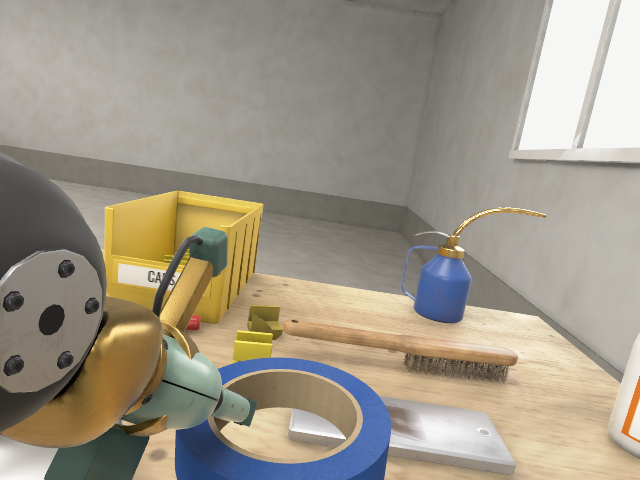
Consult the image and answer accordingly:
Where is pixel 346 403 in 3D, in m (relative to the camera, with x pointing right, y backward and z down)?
(0.015, -0.249, 0.094)

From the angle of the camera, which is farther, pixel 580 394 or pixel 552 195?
pixel 552 195

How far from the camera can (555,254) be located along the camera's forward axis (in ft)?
7.639

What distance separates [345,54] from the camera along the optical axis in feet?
21.954

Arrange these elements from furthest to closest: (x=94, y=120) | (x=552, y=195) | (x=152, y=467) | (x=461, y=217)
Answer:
(x=94, y=120), (x=461, y=217), (x=552, y=195), (x=152, y=467)

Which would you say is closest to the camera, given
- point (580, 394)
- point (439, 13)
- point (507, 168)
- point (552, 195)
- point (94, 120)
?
point (580, 394)

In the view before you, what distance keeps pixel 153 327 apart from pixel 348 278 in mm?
3980

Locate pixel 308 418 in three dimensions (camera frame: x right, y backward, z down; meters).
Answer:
(-0.009, -0.352, 0.146)

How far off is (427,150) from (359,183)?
135.6 cm

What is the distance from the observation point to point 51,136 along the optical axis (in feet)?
23.371

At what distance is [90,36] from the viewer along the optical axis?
6.791 metres

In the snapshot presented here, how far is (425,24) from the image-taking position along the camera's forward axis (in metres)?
6.562

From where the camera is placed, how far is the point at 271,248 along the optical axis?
4.786 metres

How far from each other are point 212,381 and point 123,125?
7.805m

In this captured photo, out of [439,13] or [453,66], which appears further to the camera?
[439,13]

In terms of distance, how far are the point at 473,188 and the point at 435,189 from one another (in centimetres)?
142.0

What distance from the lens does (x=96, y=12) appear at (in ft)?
22.041

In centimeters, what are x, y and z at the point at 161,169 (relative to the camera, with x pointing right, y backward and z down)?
(-262.5, -714.5, -116.8)

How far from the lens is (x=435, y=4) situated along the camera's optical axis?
242.98 inches

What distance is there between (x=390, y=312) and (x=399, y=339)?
0.189 m

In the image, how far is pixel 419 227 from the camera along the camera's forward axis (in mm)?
5779

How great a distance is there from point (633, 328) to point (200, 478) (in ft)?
6.496

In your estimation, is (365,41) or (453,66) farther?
(365,41)
